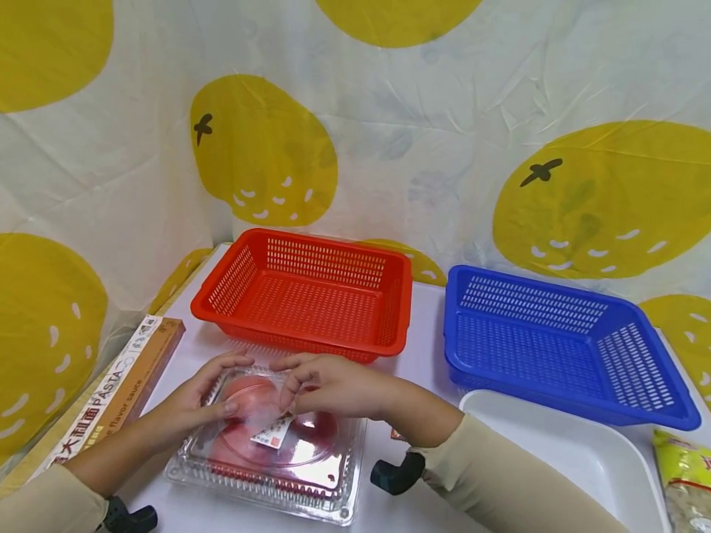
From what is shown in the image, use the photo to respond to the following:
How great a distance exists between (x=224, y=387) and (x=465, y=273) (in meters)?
0.485

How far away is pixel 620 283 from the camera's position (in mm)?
689

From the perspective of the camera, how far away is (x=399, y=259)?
2.277ft

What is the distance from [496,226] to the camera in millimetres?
655

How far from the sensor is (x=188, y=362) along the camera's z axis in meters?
0.583

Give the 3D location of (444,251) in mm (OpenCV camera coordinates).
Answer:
(180, -34, 715)

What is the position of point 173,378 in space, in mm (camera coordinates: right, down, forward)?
(-300, 205, 555)

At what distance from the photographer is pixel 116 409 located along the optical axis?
1.556 feet

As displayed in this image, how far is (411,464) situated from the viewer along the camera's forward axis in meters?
0.371

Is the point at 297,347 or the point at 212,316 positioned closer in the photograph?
the point at 212,316

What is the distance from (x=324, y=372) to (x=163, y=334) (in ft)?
1.132

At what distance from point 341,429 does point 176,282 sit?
0.473 m

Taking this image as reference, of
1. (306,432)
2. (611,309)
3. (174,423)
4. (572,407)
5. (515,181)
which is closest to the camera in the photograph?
(174,423)

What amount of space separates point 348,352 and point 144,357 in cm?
32.9

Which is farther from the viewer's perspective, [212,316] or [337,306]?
[337,306]

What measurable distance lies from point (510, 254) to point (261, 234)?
50.4cm

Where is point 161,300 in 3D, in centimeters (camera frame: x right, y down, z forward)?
(-38.1, 7.5, 65.9)

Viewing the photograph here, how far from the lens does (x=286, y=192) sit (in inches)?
27.34

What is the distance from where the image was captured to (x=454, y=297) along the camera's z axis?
2.048 ft

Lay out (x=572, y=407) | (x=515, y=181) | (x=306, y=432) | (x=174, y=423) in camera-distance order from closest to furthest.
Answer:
(x=174, y=423)
(x=306, y=432)
(x=572, y=407)
(x=515, y=181)

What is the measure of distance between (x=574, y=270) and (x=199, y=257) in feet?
2.546

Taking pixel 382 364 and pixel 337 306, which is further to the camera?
pixel 337 306

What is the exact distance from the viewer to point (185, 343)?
0.610m
